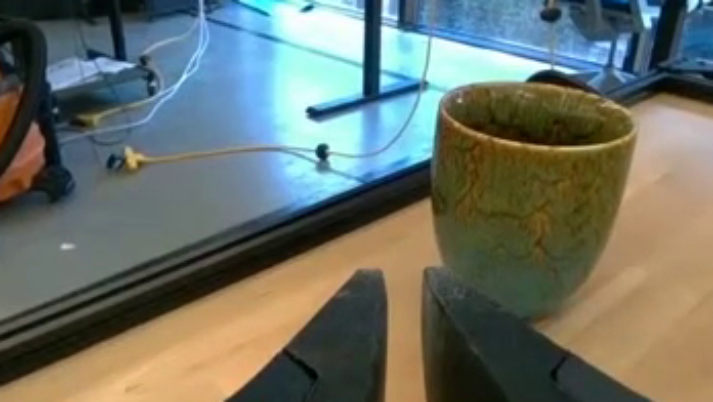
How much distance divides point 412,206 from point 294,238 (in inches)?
4.20

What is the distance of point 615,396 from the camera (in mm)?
66

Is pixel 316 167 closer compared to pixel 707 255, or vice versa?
pixel 707 255

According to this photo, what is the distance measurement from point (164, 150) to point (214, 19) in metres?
2.549

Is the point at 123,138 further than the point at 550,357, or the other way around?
the point at 123,138

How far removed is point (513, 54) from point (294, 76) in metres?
1.285

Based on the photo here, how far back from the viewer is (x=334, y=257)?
1.426 ft

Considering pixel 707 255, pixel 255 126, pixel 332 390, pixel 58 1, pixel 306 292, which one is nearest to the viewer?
pixel 332 390

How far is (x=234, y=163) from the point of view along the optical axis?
2785 mm

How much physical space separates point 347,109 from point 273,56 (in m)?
1.079

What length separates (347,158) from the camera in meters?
2.880

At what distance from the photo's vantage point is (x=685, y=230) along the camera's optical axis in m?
0.477

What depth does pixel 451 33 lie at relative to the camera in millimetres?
4169

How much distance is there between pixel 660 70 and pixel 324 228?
1.737ft

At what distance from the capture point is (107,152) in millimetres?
2813

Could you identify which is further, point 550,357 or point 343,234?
point 343,234

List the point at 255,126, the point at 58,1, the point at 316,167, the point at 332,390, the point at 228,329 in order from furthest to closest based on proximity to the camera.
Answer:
the point at 58,1 → the point at 255,126 → the point at 316,167 → the point at 228,329 → the point at 332,390

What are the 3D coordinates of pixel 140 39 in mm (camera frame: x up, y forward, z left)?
(1099, 4439, 1482)

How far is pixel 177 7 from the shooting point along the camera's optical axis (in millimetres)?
4768

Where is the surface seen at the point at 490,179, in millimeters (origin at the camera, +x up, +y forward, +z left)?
(10, 323, -64)

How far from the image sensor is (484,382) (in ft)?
0.241

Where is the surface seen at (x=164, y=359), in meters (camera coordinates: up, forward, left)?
(-0.082, 0.340, 0.099)

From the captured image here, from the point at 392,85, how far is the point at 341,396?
3.595 metres
